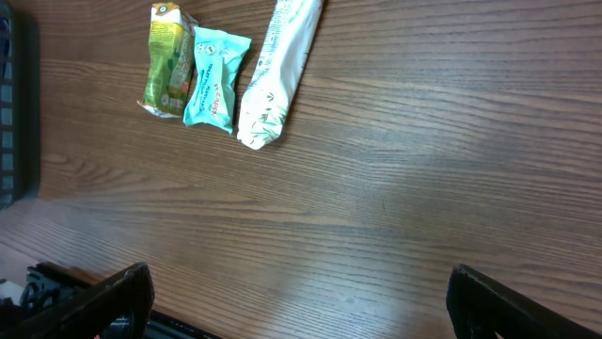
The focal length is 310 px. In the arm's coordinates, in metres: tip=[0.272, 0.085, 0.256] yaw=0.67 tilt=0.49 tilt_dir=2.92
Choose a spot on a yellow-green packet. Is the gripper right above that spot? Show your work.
Yellow-green packet: pixel (174, 24)
Spot straight below the gripper: (373, 186)
Offset right in the image ~ -0.231 m
Offset up in the image ~ 0.191 m
Image right, in the arm's axes = (cos(yaw), sin(yaw)) = (cos(0.67), sin(0.67)) = (0.784, 0.621)
Image up, in the arm's axes = (-sin(yaw), cos(yaw)) = (-0.621, 0.784)
Move = offset right * image right + offset up * image up = -0.231 * (0.784, 0.621) + 0.191 * (-0.621, 0.784) = (-0.300, 0.006) m
New position = tip + move = (0.272, 0.085) + (-0.300, 0.006) = (-0.028, 0.091) m
Distance to move = sqrt((-0.300)**2 + 0.006**2) = 0.300 m
Lined up (within 0.02 m)? 0.300 >= 0.02, so no
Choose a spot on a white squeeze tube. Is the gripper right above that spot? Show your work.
White squeeze tube: pixel (292, 29)
Spot straight below the gripper: (373, 186)
Offset right in the image ~ -0.087 m
Offset up in the image ~ 0.172 m
Image right, in the arm's axes = (cos(yaw), sin(yaw)) = (cos(0.67), sin(0.67)) = (0.784, 0.621)
Image up, in the arm's axes = (-sin(yaw), cos(yaw)) = (-0.621, 0.784)
Move = offset right * image right + offset up * image up = -0.087 * (0.784, 0.621) + 0.172 * (-0.621, 0.784) = (-0.175, 0.081) m
New position = tip + move = (0.272, 0.085) + (-0.175, 0.081) = (0.097, 0.166) m
Distance to move = sqrt((-0.175)**2 + 0.081**2) = 0.193 m
Lined up (within 0.02 m)? 0.193 >= 0.02, so no
